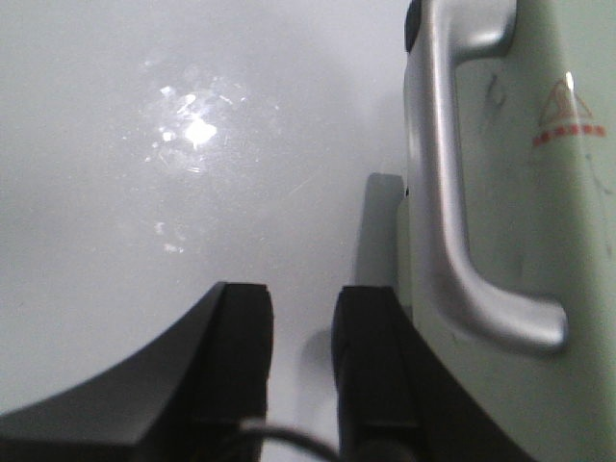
[request] Less than 19 cm from the camera: is that where the surface at (350, 78) is?
[reply] no
[request] does the surface at (101, 362) sit closer to the lens than the surface at (418, 248) does
[reply] no
[request] What's the distance to the surface at (357, 126) from the camera position? Tell me briefly.
[reply] It's 42.2 cm away.
[request] The surface at (141, 429) further away than the surface at (295, 17)?
[reply] no
